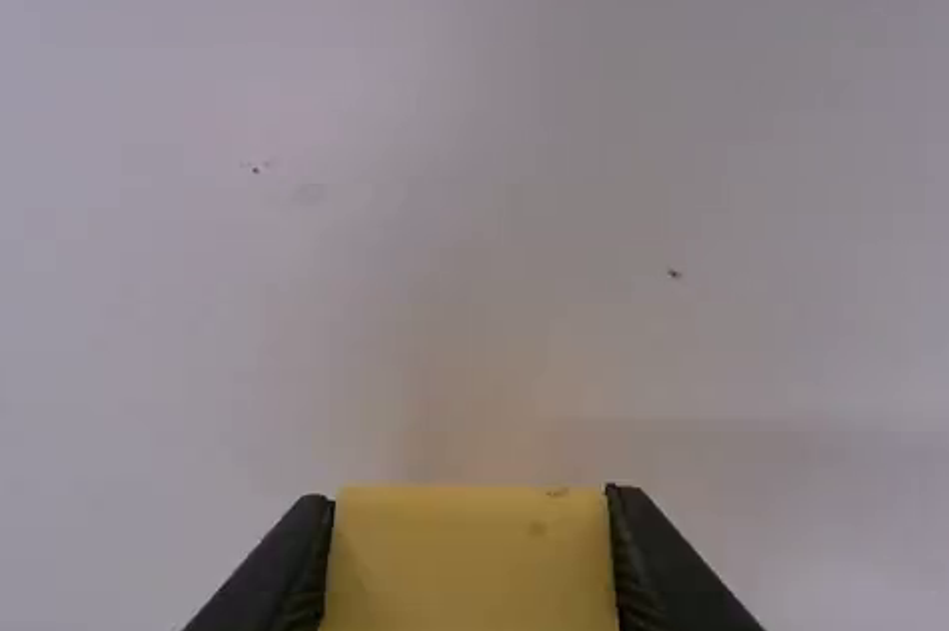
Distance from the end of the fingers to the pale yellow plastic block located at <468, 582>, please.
~0.4 inches

